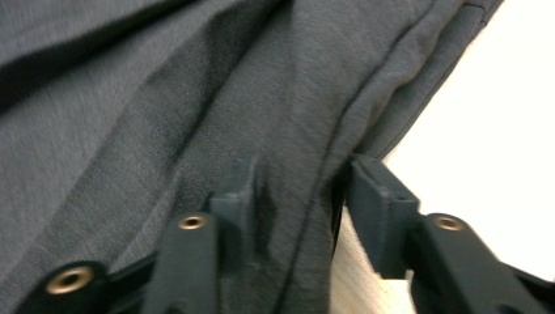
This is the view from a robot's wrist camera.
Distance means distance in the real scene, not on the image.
Q1. How far is the spot at (462,174) from the spot at (53,155)?
A1. The vector from the spot at (462,174) to the spot at (53,155) has a length of 0.180 m.

Q2. Camera distance of the spot at (194,47)?
A2. Judging by eye, the spot at (194,47) is 0.114 m from the camera.

Q3. which is deeper the spot at (495,117) or the spot at (381,204)
A3. In terms of distance to the camera, between the spot at (495,117) and the spot at (381,204) the larger belongs to the spot at (495,117).

Q4. What's the camera's distance to the spot at (529,195)?
A4. The estimated depth of the spot at (529,195) from the camera is 0.123 m.

